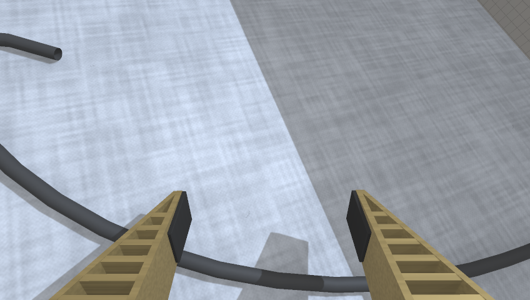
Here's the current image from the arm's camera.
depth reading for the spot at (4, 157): 98 mm
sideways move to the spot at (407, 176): 65 mm to the right
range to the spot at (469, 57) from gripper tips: 175 mm
